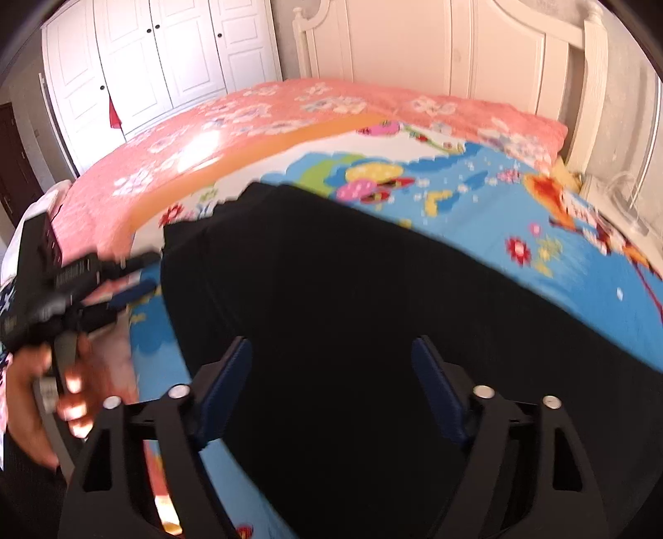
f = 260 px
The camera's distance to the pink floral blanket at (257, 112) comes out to 73.9 cm.
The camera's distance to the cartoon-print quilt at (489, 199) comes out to 27.0 cm.
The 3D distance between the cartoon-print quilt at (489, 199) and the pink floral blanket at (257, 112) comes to 81.3 cm.
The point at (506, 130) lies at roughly 38.6 cm from the camera.
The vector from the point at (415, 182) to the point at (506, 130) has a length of 32.6 cm.
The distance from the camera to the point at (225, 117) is 75.7 cm.
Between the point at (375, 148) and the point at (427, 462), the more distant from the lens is the point at (375, 148).
